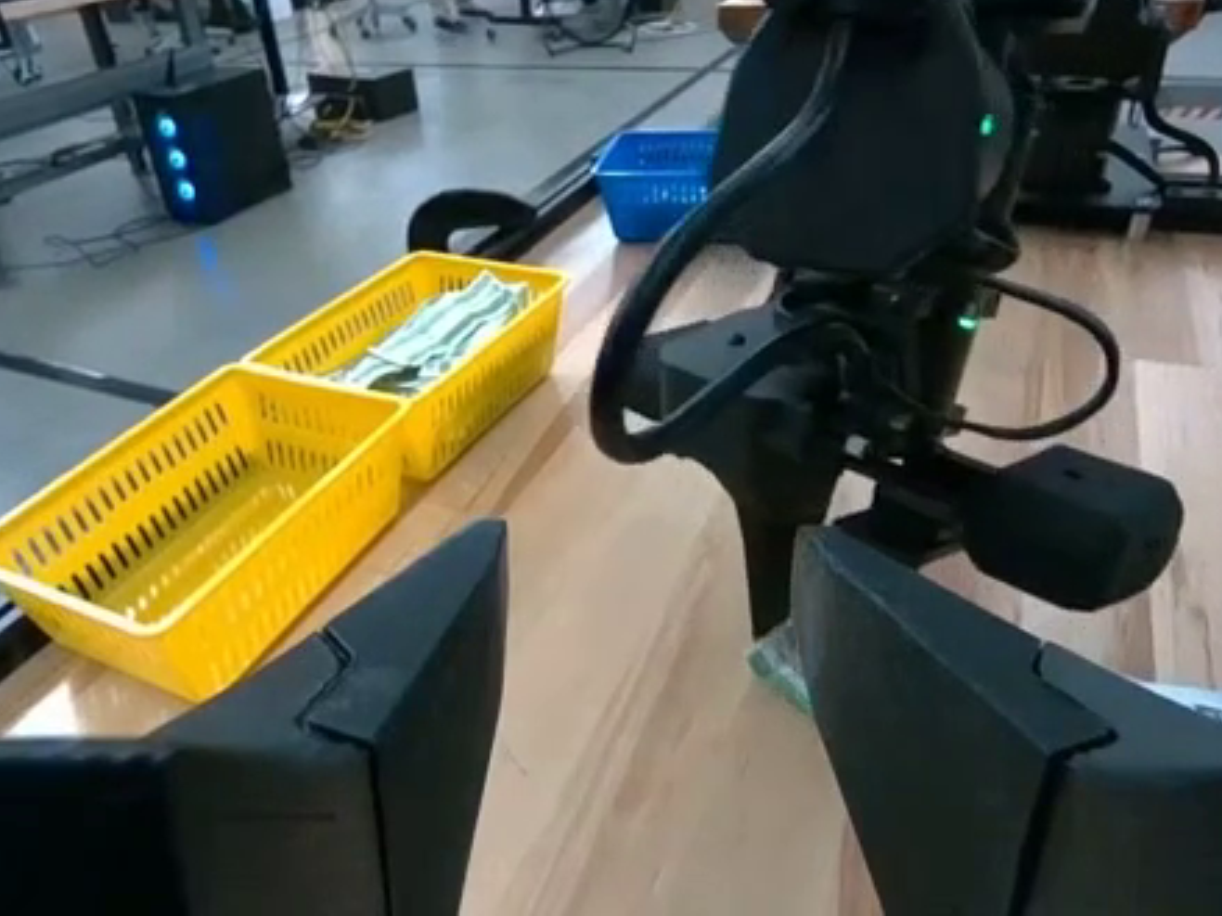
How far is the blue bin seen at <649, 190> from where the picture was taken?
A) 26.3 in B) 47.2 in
A
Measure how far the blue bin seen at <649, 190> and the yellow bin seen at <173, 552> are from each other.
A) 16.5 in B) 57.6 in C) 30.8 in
A
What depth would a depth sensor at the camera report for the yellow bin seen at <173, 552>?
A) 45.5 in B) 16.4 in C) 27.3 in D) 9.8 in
B
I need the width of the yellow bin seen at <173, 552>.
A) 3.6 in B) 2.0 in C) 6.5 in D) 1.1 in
C
